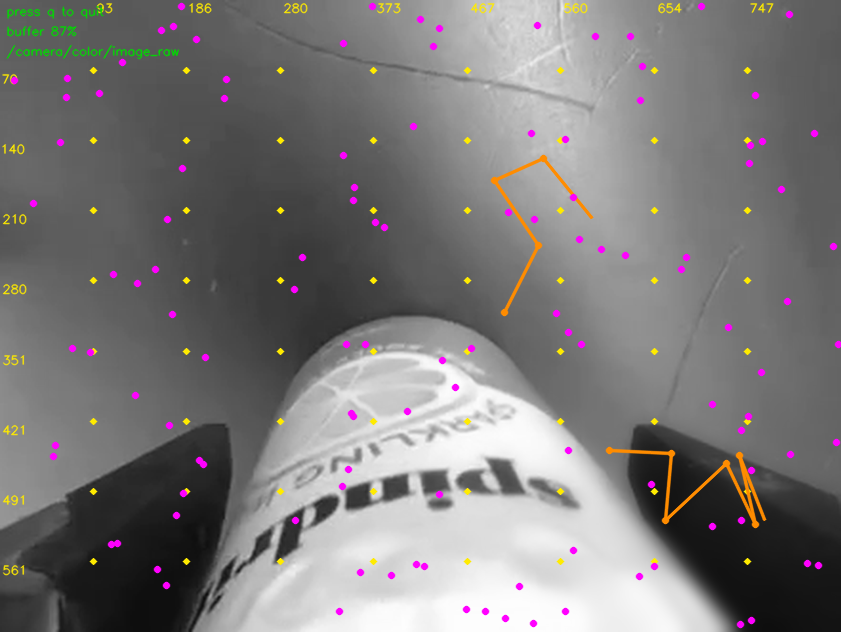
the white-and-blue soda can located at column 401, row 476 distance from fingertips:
4 cm
